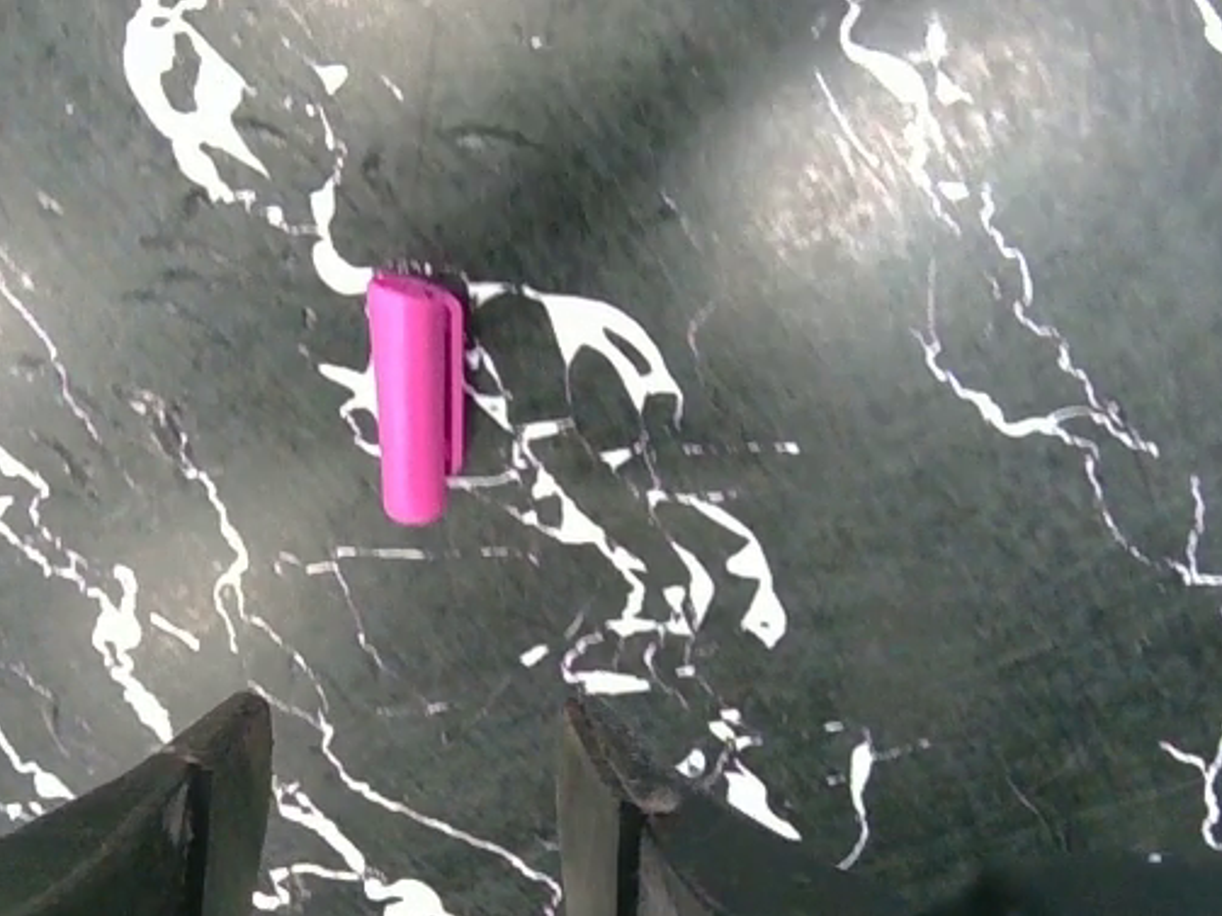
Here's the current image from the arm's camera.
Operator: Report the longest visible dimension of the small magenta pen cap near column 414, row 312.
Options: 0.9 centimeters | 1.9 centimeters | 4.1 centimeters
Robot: 4.1 centimeters
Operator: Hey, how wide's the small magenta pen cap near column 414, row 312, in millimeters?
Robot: 15 millimeters
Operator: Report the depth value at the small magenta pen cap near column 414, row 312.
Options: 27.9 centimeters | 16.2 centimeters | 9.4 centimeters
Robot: 16.2 centimeters
